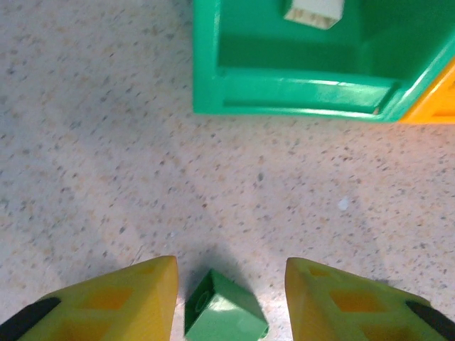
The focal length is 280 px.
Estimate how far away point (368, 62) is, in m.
0.170
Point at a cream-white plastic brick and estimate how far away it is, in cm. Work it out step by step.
Position in the image: (313, 11)
Edges: (285, 14), (342, 14)
Apparent size = 342 - 285 = 57 px
Real size ~ 3.4 cm
Depth = focal length * real size / apparent size = 280 * 3.4 / 57 = 16.7 cm
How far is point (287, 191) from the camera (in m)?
0.188
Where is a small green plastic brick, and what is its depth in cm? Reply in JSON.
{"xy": [226, 316], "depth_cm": 15.5}
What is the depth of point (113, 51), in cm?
16.7
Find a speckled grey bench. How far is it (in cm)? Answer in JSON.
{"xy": [85, 142], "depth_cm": 16.8}
